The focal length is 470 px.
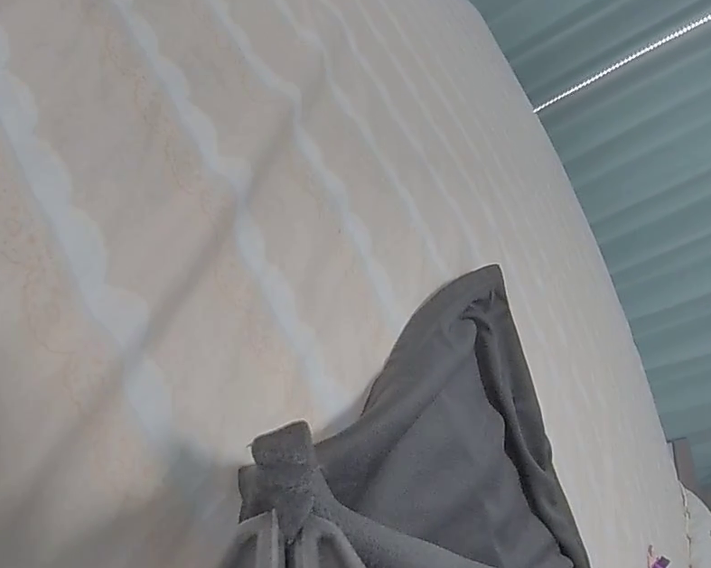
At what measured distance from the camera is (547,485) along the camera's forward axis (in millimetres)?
338

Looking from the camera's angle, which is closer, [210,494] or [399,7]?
[210,494]

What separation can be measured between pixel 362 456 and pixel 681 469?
1.890m

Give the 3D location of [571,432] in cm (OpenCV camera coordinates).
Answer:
(23.0, 15.3, 46.7)

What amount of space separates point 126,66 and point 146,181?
58 mm

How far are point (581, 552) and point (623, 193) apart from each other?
4.391 feet

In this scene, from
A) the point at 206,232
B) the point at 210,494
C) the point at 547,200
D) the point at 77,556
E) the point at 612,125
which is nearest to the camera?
the point at 77,556

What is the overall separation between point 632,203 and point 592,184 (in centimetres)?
14.3

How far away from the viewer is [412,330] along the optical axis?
0.875 feet

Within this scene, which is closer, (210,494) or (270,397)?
(210,494)

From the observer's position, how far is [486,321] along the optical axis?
1.072ft

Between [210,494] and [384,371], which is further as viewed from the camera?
[384,371]

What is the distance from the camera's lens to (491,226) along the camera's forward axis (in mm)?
460

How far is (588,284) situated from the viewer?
0.831m

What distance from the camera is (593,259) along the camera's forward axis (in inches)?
38.94

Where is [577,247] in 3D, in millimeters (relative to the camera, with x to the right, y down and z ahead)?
(427, -68, 868)

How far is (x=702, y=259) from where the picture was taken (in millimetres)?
1347

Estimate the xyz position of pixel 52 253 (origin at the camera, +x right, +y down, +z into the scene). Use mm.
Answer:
(-92, -10, 125)

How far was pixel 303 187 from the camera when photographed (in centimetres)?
23.9

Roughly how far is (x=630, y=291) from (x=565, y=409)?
49.06 inches

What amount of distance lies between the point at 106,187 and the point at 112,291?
0.128 feet

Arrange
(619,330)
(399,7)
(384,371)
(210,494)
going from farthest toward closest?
(619,330) → (399,7) → (384,371) → (210,494)

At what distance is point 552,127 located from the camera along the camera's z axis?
1426 millimetres
